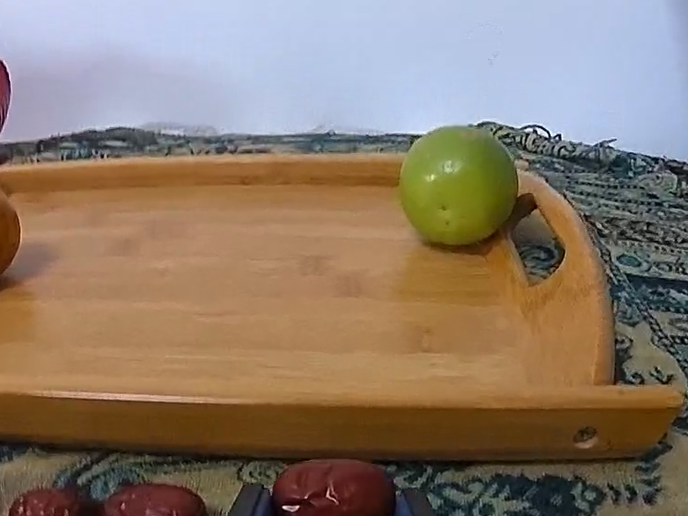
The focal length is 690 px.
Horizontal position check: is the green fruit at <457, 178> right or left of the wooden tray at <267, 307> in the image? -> right
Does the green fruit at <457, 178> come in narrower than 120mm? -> Yep.
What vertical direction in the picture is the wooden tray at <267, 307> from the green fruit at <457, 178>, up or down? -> down
